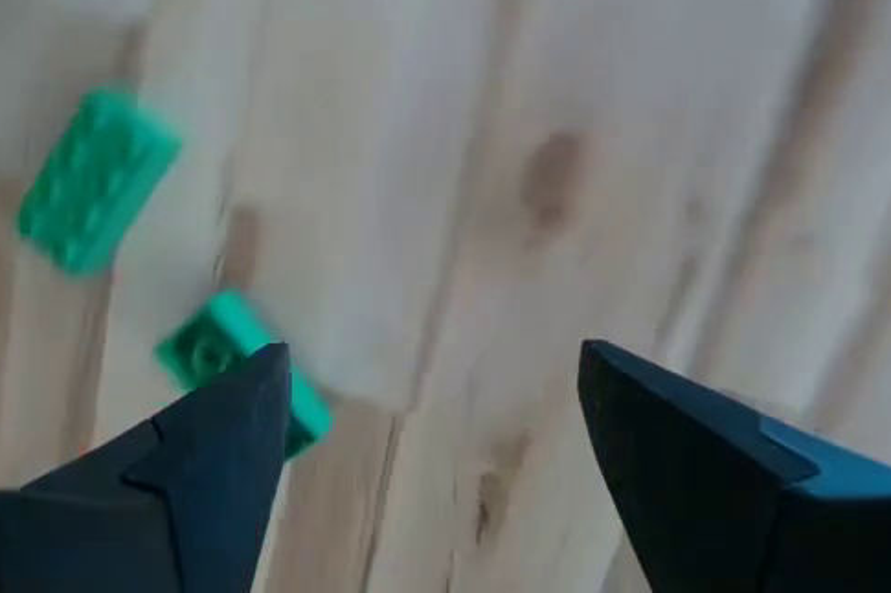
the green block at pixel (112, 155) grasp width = 3.6 cm
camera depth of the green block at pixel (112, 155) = 20.7 cm
